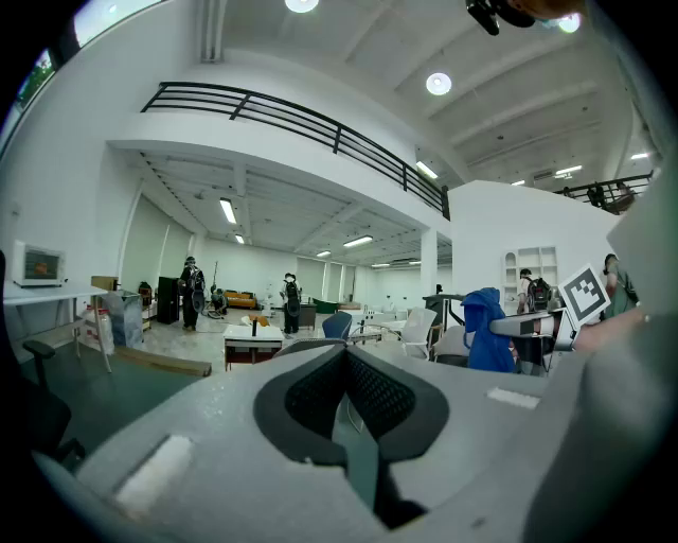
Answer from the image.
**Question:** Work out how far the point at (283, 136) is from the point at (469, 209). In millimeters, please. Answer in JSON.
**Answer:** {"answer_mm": 3974}

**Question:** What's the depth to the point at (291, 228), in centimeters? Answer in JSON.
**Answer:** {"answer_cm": 440.8}

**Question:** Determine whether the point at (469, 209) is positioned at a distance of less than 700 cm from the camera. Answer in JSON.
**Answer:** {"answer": true}

